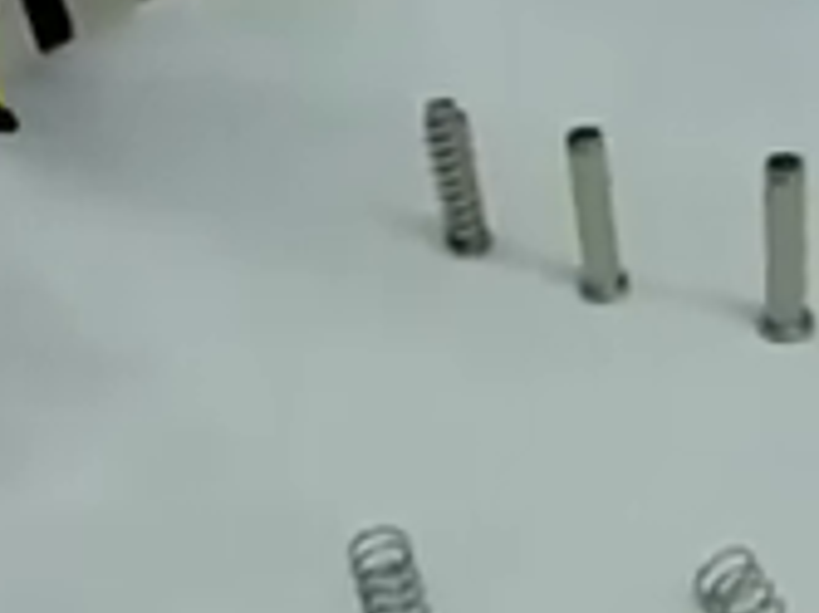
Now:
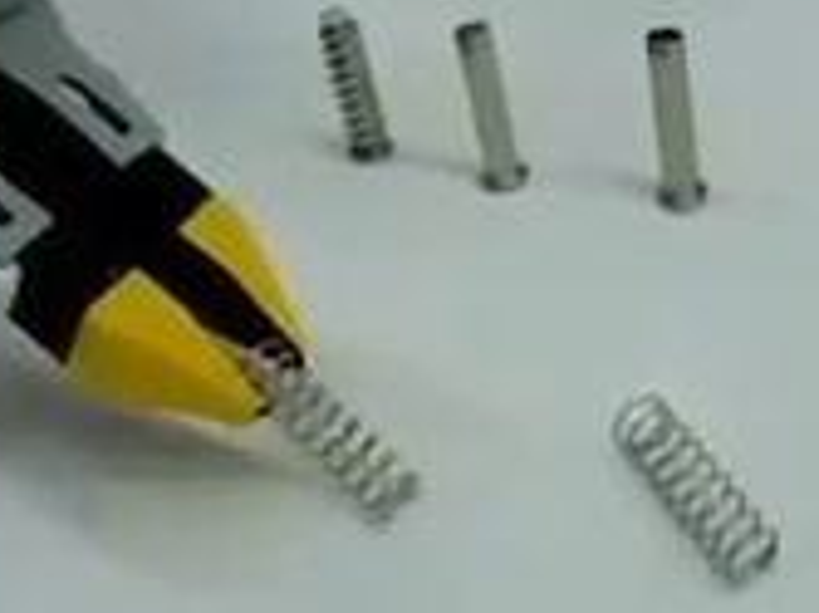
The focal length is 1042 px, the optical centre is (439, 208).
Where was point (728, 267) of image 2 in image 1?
out of view
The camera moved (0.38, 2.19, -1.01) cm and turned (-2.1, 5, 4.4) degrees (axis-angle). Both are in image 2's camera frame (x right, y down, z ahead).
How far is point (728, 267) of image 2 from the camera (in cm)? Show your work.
In image 1: out of view, so can't triangulate
Depth by eye ≈ 29.7 cm
